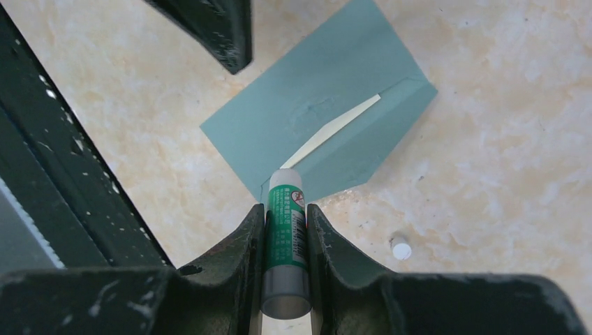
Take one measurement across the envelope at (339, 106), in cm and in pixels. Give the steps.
Real span ≈ 22.0 cm
Edge pixels: (245, 184), (407, 51)
Span in pixels = √((407 - 245)² + (184 - 51)²) = 210 px
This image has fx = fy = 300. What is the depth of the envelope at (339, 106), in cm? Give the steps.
Depth = focal length × real span / span in pixels = 300 × 22.0 / 210 = 31.4 cm
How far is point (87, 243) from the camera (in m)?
0.363
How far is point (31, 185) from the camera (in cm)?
35.4
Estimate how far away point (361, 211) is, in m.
0.335
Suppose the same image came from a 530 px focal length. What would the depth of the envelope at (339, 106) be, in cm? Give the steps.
Depth = focal length × real span / span in pixels = 530 × 22.0 / 210 = 55.5 cm
